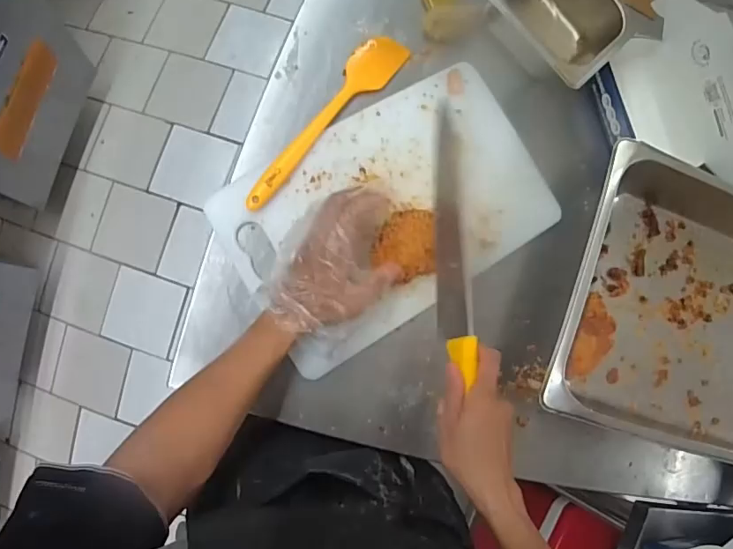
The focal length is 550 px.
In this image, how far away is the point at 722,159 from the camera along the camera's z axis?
57.6cm

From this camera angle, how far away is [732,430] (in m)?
0.590

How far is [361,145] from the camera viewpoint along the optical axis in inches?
23.52

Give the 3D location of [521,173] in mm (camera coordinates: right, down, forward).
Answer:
(185, -122, 625)

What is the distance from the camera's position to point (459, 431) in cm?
47.0

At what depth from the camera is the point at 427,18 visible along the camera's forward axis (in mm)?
620

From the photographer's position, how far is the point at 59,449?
119.2cm

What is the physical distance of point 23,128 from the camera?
91.4 cm

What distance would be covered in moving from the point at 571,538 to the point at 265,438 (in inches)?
26.99

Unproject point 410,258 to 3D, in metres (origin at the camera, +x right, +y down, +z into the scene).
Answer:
(0.046, -0.017, 0.573)

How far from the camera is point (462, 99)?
0.615m

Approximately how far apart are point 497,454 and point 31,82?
1048mm

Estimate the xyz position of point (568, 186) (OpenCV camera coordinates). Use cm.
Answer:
(25.7, -11.2, 65.4)

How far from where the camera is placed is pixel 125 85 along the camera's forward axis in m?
1.281
